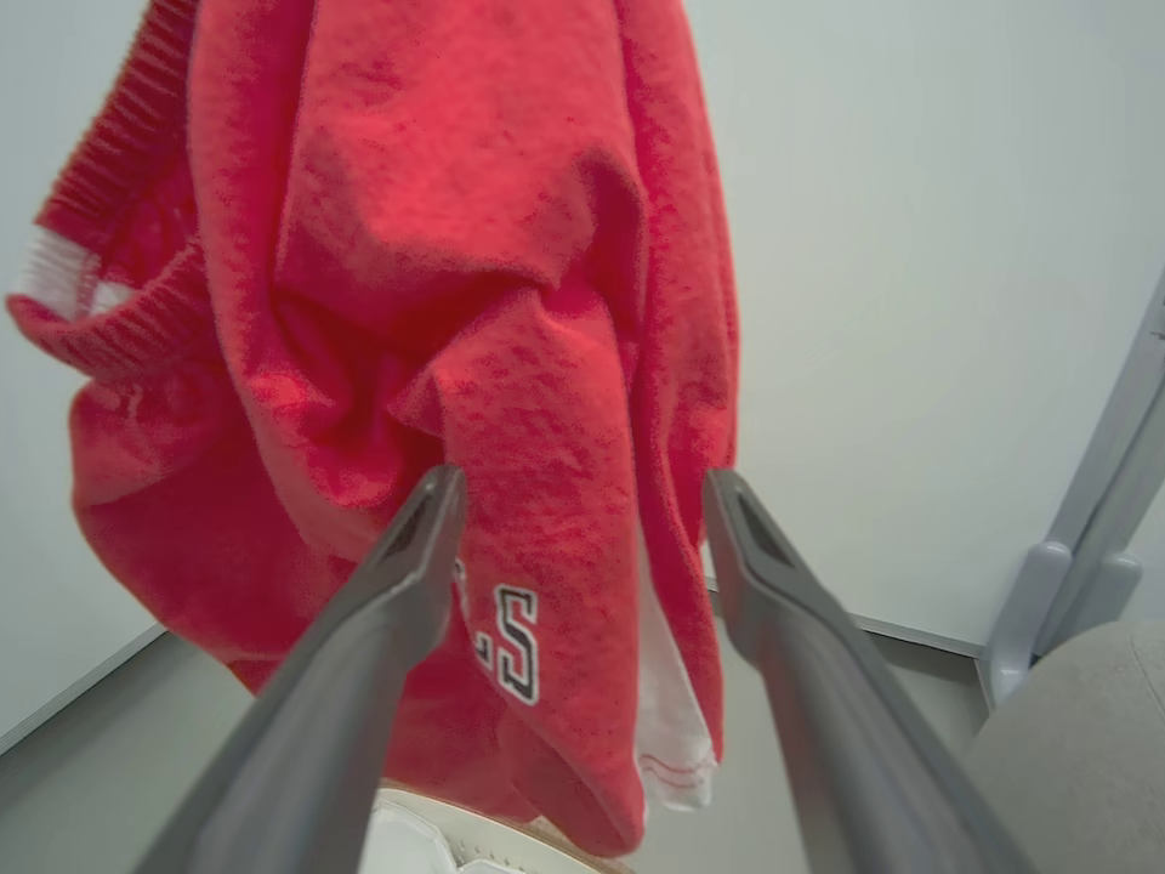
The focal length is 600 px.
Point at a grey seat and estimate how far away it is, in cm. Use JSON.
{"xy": [1147, 762], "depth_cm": 31.3}
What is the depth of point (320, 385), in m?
0.122
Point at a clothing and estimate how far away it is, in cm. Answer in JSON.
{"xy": [381, 274], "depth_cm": 10.9}
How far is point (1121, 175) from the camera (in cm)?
49.3
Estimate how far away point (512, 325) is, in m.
0.108
